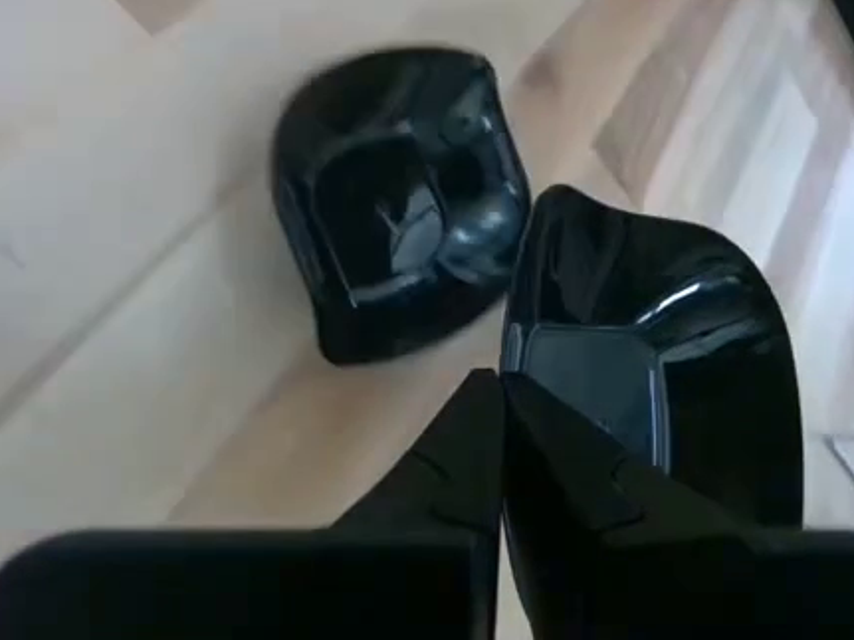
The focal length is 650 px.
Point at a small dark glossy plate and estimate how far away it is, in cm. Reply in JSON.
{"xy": [401, 191], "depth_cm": 18.2}
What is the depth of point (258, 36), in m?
0.19
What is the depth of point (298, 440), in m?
0.18
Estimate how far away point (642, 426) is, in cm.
13.9
